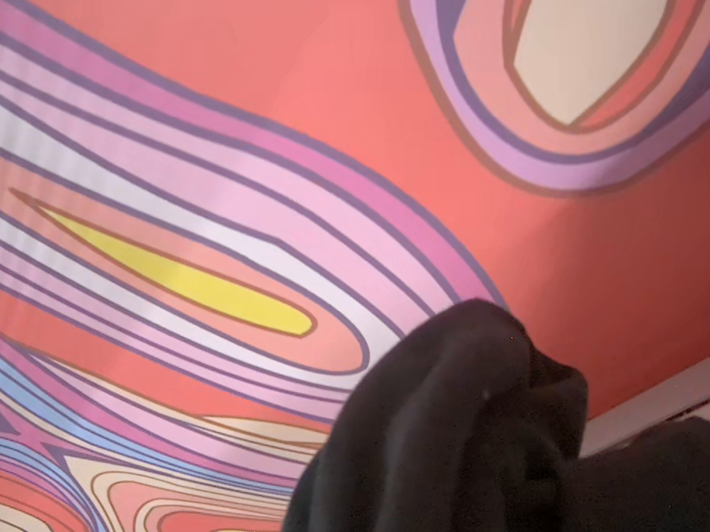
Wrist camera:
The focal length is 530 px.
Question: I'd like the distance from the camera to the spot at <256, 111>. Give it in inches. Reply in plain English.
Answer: Seen from the camera, the spot at <256, 111> lies at a depth of 8.6 in.

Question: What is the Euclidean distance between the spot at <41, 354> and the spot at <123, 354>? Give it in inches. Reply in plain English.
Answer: Taking depth into account, the spot at <41, 354> and the spot at <123, 354> are 2.0 in apart.

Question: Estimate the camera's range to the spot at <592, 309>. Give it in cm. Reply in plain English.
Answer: The spot at <592, 309> appears at a camera distance of 27.2 cm.

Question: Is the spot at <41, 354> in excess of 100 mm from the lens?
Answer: yep

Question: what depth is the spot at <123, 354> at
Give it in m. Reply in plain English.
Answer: Relative to the camera, the spot at <123, 354> sits at a depth of 0.328 m.

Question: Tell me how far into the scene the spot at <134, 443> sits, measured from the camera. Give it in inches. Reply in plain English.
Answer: The spot at <134, 443> appears at a camera distance of 15.6 in.

